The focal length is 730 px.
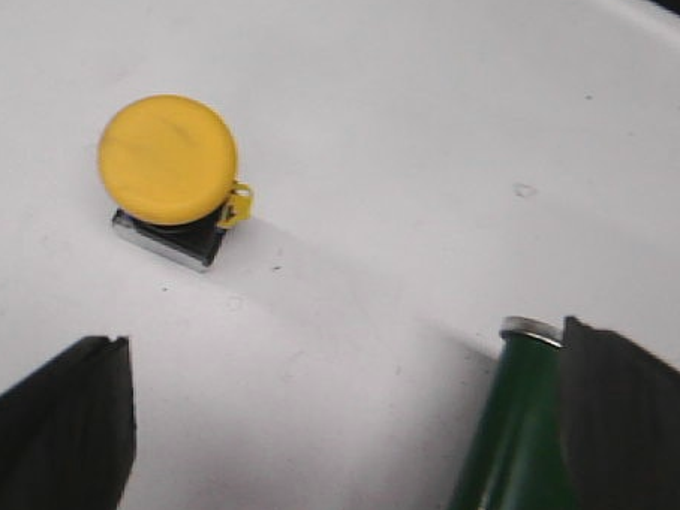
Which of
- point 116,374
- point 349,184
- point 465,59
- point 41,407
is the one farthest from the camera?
point 465,59

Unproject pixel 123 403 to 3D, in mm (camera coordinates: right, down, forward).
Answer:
(-32, 22, 113)

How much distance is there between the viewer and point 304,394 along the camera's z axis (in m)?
0.266

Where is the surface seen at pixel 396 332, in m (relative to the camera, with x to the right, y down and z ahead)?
(0.021, 0.029, 0.276)

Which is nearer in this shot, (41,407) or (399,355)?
(41,407)

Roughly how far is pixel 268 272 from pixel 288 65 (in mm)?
87

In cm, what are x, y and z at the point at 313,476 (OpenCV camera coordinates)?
(-0.9, 7.6, 26.0)

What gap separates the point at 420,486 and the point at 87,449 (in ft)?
0.604

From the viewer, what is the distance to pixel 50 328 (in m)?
0.257

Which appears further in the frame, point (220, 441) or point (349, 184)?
point (349, 184)

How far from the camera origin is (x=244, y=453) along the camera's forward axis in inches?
10.19

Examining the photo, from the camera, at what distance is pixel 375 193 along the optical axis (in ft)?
0.947

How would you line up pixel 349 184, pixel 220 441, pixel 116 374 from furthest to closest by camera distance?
1. pixel 349 184
2. pixel 220 441
3. pixel 116 374

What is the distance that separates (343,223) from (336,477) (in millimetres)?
92

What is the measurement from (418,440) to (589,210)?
11.8 centimetres

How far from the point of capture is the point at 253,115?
288mm

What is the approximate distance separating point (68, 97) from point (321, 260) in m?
0.114

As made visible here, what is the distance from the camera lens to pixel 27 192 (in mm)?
266

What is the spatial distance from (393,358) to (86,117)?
0.146 m

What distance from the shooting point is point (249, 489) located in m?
0.256

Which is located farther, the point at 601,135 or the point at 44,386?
the point at 601,135

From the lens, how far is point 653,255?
302 millimetres

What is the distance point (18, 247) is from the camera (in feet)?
0.858
